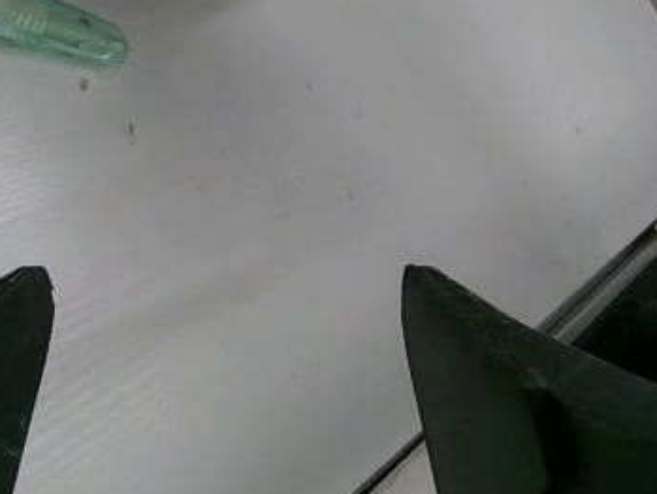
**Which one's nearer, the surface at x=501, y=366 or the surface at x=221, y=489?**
The surface at x=501, y=366.

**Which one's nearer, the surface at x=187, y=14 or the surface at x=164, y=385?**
The surface at x=164, y=385.

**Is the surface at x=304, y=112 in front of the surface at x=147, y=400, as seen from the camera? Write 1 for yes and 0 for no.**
0

